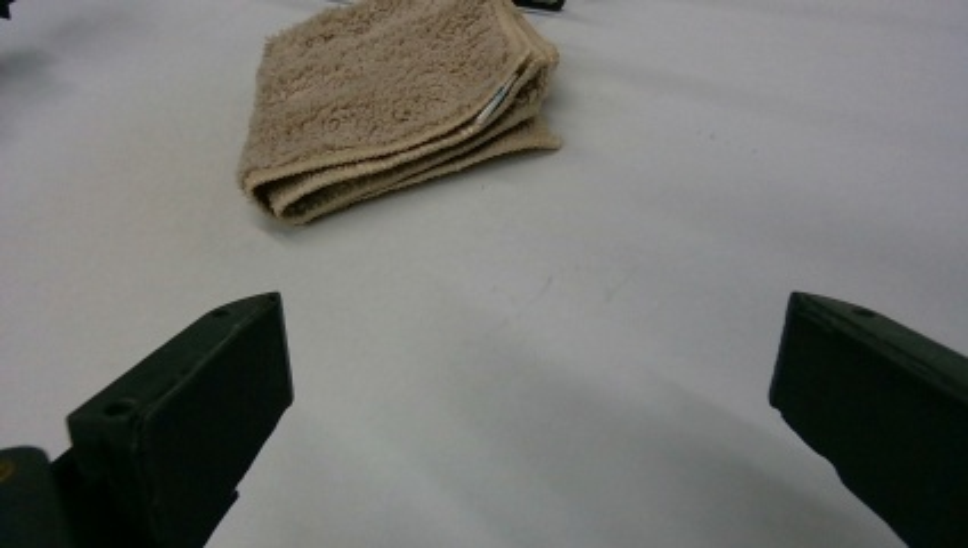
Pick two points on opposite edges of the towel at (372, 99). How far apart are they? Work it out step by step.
Actual size: about 12.7 cm
Edges: (250, 136), (552, 46)
Size in the image = sqrt((552 - 250)^2 + (136 - 46)^2) = 315 px
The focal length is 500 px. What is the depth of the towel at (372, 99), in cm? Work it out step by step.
Distance from the camera = focal length * actual size / size in the image = 500 * 12.7 / 315 = 20.2 cm
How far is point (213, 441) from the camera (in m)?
0.068
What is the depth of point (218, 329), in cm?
7.6
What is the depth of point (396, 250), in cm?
17.7
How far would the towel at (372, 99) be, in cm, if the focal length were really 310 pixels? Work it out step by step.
Distance from the camera = focal length * actual size / size in the image = 310 * 12.7 / 315 = 12.5 cm
